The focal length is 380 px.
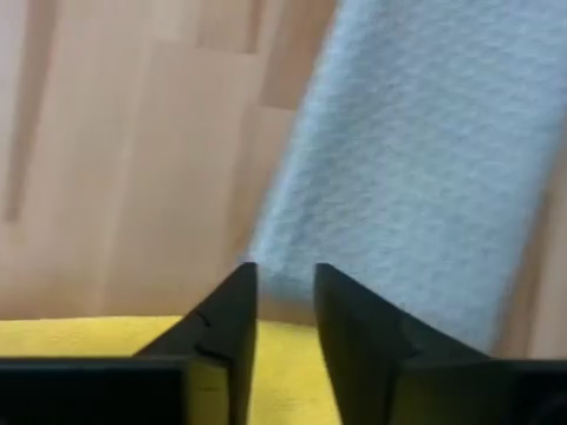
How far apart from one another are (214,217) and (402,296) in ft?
0.259

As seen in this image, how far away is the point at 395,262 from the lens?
0.151 metres

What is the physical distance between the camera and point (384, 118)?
0.153 meters

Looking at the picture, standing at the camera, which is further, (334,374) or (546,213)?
(546,213)

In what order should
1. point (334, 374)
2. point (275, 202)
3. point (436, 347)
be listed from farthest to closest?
point (275, 202)
point (334, 374)
point (436, 347)

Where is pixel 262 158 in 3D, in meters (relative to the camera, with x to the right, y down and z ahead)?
(-0.008, -0.021, 0.150)

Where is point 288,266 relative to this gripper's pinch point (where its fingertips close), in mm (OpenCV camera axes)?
(-1, 1, 40)

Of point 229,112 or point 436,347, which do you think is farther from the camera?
point 229,112

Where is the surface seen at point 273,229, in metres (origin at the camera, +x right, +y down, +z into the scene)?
(-0.004, 0.007, 0.149)

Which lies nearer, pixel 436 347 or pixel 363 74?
pixel 436 347

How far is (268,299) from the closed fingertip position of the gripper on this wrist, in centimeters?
4.3

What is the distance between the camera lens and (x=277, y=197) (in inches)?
5.88

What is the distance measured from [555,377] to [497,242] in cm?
12.6

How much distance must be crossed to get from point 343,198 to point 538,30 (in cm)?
9.8

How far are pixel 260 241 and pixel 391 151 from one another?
0.062 m

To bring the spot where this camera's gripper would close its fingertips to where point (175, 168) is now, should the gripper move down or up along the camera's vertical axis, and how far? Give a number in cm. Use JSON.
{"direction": "up", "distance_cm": 3.8}

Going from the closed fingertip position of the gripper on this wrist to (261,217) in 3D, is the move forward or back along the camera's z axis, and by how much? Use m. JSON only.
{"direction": "forward", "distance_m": 0.039}

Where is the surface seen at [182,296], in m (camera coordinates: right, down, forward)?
(-0.040, 0.033, 0.148)

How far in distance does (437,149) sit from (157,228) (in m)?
0.114

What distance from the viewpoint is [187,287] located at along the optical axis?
14.9 cm

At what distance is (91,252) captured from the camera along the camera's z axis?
0.148 m

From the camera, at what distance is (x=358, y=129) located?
15.2cm

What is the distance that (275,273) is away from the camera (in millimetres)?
149

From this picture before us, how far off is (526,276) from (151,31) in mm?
174

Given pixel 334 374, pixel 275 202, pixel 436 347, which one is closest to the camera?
pixel 436 347

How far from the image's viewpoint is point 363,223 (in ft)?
0.498

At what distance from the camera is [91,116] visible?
150 mm
